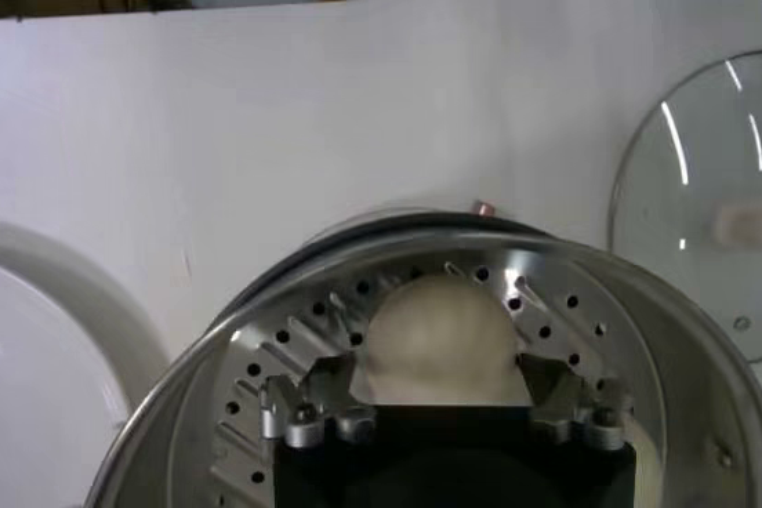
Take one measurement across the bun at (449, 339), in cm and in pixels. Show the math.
True size ≈ 8.2 cm
Opposite edges: (365, 339), (521, 339)
Size in the image = 521 − 365 = 156 px
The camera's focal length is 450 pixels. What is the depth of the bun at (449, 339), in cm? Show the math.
Distance = focal length × true size ÷ size in the image = 450 × 8.2 ÷ 156 = 23.7 cm
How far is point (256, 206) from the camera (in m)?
0.357
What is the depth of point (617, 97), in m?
0.385
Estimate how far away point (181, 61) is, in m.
0.332
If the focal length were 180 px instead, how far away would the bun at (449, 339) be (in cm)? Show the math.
Distance = focal length × true size ÷ size in the image = 180 × 8.2 ÷ 156 = 9.5 cm
